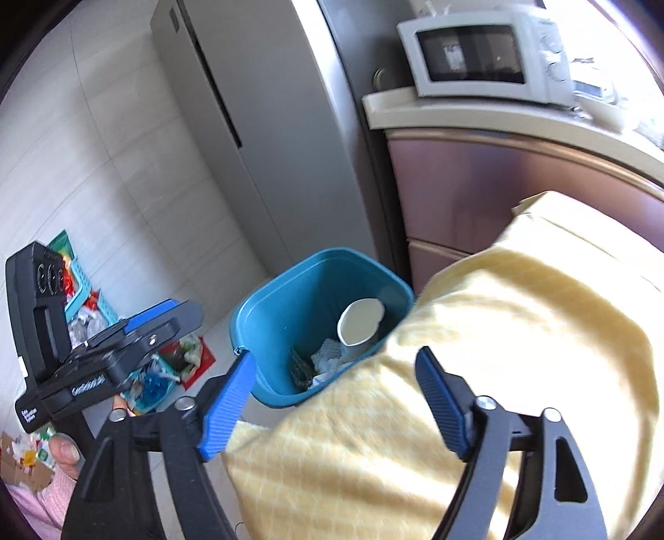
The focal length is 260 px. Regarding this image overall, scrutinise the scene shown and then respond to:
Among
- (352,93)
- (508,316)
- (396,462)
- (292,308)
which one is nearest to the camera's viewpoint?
(396,462)

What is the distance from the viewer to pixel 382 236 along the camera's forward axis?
0.71 meters

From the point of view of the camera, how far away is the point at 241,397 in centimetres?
9.5

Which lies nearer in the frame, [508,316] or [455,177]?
[508,316]

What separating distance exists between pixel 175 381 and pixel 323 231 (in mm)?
1095

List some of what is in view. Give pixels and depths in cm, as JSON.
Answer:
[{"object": "yellow cloth", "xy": [518, 340], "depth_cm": 13.4}]

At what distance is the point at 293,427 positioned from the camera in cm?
14.3

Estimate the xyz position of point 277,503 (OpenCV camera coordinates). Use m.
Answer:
(-0.033, 0.125, 0.106)

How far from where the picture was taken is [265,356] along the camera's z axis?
344mm

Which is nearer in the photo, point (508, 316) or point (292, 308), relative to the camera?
point (508, 316)

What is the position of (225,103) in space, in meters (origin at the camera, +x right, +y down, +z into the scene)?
(-0.372, -0.632, 0.647)

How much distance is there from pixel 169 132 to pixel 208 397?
4.447 ft

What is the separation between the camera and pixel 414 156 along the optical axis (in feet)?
1.68

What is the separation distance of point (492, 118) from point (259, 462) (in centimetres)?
57.3

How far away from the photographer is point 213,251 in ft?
4.22

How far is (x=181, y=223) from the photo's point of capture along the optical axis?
1.11 m

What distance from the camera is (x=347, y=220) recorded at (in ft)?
2.30

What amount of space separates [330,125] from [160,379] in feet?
4.51
